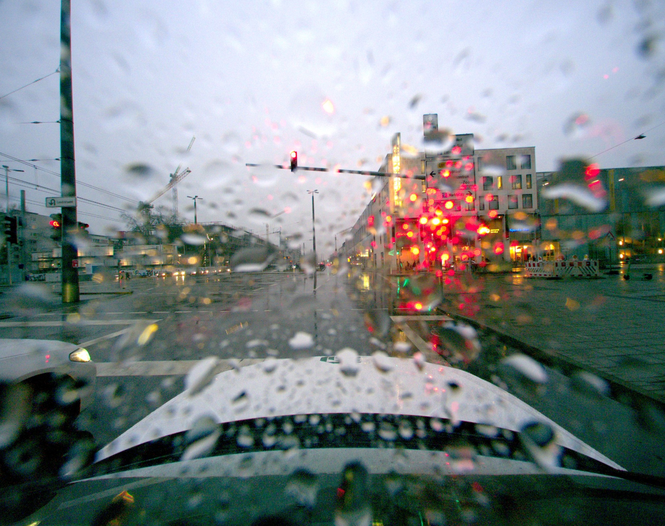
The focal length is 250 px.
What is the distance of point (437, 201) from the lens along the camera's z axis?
10.6 m

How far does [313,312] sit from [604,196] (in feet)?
216

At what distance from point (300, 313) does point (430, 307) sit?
4.21 metres

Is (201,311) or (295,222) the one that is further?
(295,222)

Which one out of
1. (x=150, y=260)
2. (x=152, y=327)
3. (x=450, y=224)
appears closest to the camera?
(x=152, y=327)

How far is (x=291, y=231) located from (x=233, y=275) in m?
12.8

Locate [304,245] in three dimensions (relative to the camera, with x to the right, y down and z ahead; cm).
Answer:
(-522, -246, 3991)

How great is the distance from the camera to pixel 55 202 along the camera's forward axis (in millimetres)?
10014

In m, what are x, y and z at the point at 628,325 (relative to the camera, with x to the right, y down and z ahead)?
(5.65, 1.22, 4.82)

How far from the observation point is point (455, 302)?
8.57 meters

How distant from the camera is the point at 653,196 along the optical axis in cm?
4672

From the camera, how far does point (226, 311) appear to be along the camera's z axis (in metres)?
7.86

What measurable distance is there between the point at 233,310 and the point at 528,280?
1577 centimetres

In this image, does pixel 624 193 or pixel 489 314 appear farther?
pixel 624 193

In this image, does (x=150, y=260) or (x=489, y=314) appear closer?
(x=489, y=314)

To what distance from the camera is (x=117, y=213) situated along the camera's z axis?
1109 centimetres

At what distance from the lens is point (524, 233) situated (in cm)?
4747

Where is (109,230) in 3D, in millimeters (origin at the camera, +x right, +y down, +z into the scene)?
(-9973, -1341, 10886)

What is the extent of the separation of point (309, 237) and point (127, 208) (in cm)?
2918

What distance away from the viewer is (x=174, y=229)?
77104 millimetres

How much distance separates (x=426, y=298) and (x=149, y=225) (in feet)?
295

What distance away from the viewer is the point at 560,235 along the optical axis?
16.8 meters

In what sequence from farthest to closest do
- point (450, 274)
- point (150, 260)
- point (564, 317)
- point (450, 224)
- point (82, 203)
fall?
point (150, 260), point (450, 224), point (450, 274), point (82, 203), point (564, 317)
